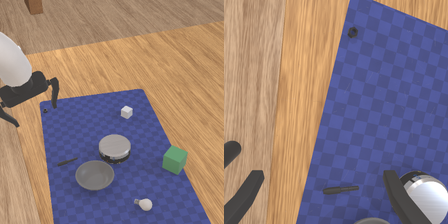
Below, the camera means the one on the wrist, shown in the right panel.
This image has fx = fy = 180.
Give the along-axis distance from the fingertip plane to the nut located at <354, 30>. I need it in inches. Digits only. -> 6.9
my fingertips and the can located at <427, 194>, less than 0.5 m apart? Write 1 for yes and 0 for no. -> 1
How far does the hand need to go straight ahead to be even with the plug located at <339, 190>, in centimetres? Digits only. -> 8.2
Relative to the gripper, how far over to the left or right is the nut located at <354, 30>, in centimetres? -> right by 3.8
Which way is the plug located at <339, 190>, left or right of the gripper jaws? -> right
